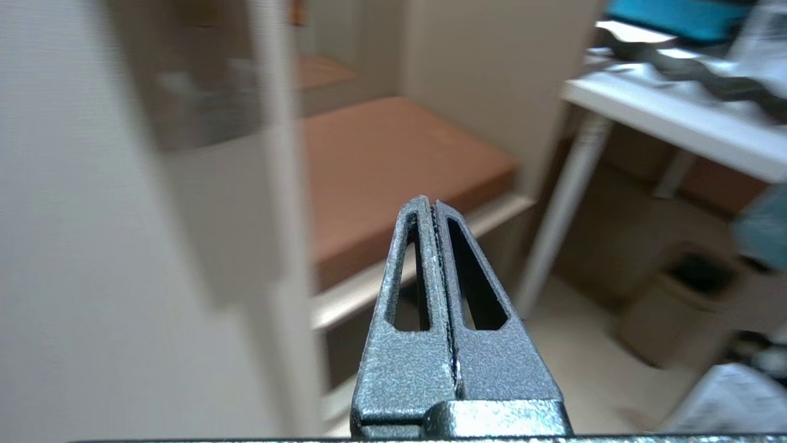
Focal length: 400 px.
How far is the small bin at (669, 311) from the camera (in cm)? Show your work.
Real size ≈ 33.6 cm
Opposite edges: (634, 352), (718, 255)
Apparent size = √((718 − 634)² + (352 − 255)²) = 128 px
Depth = focal length × real size / apparent size = 400 × 33.6 / 128 = 105.0 cm
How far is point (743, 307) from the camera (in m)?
1.305
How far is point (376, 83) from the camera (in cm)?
108.1
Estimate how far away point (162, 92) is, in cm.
21.6
